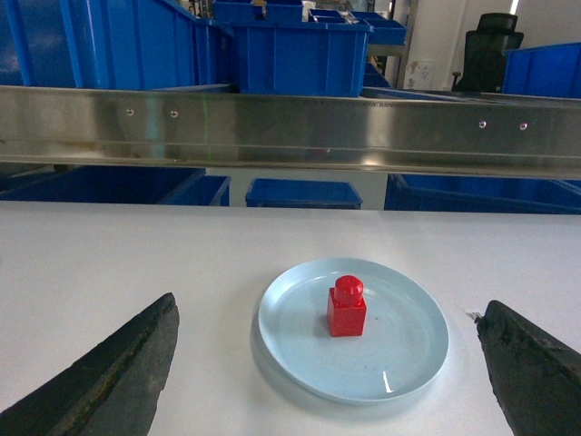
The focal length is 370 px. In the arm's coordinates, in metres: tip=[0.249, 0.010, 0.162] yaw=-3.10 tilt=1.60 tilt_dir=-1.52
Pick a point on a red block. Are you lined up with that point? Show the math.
Red block: at (347, 308)
Where the gripper would land if it went straight down: below the image
Error right in the image ≈ 0.038 m
Error up in the image ≈ 0.183 m
Image right, in the arm's axes = (cos(yaw), sin(yaw)) = (cos(-3.10), sin(-3.10)) = (-0.999, -0.042)
Image up, in the arm's axes = (-sin(yaw), cos(yaw)) = (0.042, -0.999)
Move = error right · image right + error up · image up = 0.038 · (-0.999, -0.042) + 0.183 · (0.042, -0.999) = (-0.030, -0.184) m
Target = tip + move = (0.249, 0.010) + (-0.030, -0.184) = (0.219, -0.174) m
Length of the move = √((-0.030)² + (-0.184)²) = 0.186 m
Lined up (within 0.02 m)? 0.186 ≥ 0.02, so no
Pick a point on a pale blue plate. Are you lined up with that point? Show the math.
Pale blue plate: at (399, 355)
Where the gripper would land if it went straight down: below the image
Error right in the image ≈ 0.088 m
Error up in the image ≈ 0.163 m
Image right, in the arm's axes = (cos(yaw), sin(yaw)) = (cos(-3.10), sin(-3.10)) = (-0.999, -0.042)
Image up, in the arm's axes = (-sin(yaw), cos(yaw)) = (0.042, -0.999)
Move = error right · image right + error up · image up = 0.088 · (-0.999, -0.042) + 0.163 · (0.042, -0.999) = (-0.081, -0.167) m
Target = tip + move = (0.249, 0.010) + (-0.081, -0.167) = (0.168, -0.157) m
Length of the move = √((-0.081)² + (-0.167)²) = 0.186 m
Lined up (within 0.02 m)? 0.186 ≥ 0.02, so no
